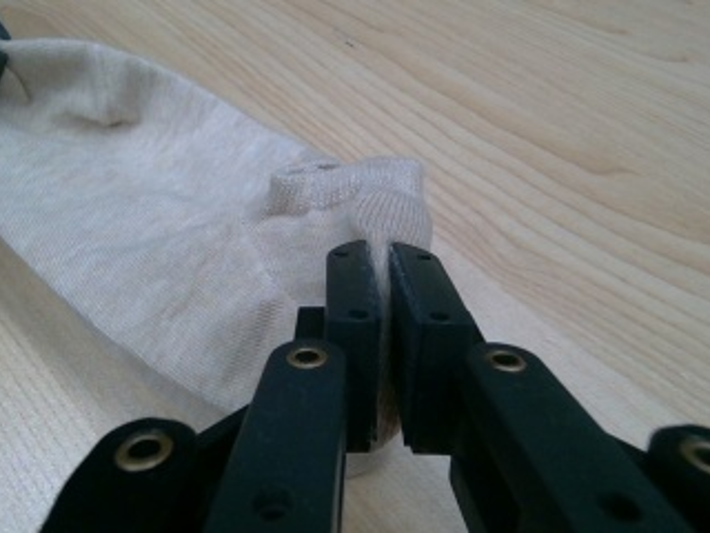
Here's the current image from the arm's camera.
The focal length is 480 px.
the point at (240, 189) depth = 0.150 metres
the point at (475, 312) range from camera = 0.155 metres
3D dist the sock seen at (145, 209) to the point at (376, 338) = 0.096 metres
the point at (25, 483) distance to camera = 0.120 metres
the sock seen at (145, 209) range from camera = 0.141 metres
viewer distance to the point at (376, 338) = 0.077 metres
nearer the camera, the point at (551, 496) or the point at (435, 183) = the point at (551, 496)
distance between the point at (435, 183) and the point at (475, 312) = 0.056 metres
